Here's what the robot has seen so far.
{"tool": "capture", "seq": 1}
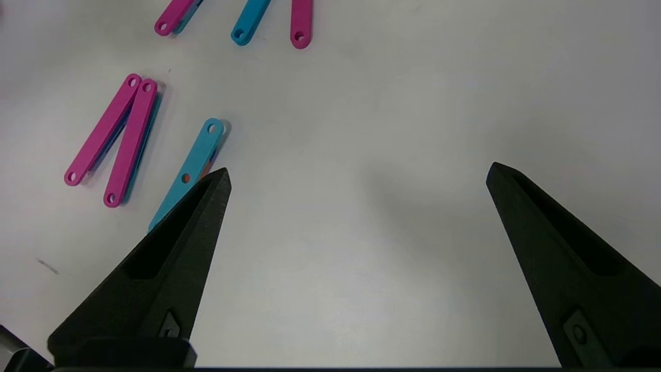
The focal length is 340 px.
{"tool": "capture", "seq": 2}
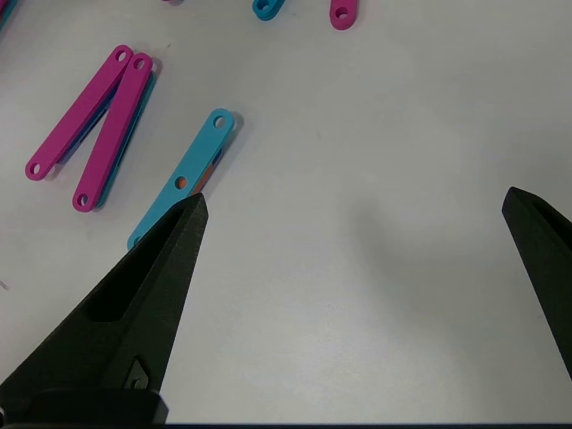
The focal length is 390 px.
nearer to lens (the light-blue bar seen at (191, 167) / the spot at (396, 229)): the spot at (396, 229)
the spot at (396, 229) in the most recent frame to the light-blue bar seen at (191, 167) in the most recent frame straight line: 5.7 inches
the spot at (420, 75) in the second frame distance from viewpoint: 9.7 inches
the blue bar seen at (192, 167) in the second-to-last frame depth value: 11.7 inches
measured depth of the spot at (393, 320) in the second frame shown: 8.7 inches
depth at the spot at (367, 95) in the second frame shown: 10.1 inches
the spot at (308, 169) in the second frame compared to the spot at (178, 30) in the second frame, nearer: the spot at (308, 169) in the second frame
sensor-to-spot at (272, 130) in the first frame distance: 11.7 inches
